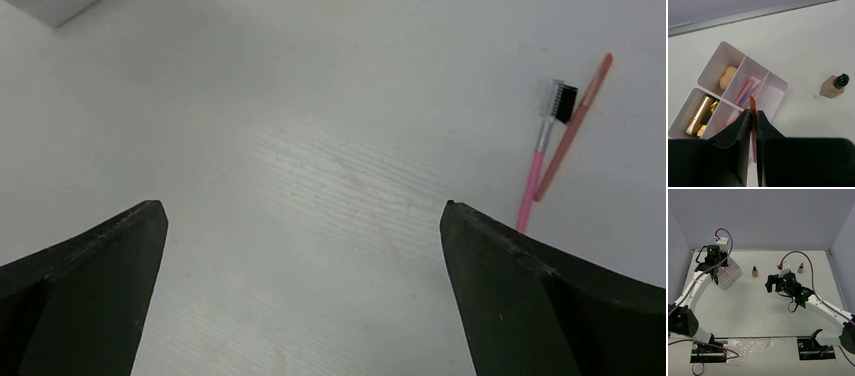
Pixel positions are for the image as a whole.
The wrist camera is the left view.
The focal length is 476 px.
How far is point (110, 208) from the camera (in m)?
0.361
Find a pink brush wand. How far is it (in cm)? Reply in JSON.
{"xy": [538, 165], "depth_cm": 29.3}
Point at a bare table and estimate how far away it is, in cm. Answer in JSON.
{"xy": [315, 183], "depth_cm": 32.7}
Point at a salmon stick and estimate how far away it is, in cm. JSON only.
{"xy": [561, 150], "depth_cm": 29.3}
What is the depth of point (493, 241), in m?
0.106
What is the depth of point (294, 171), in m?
0.333
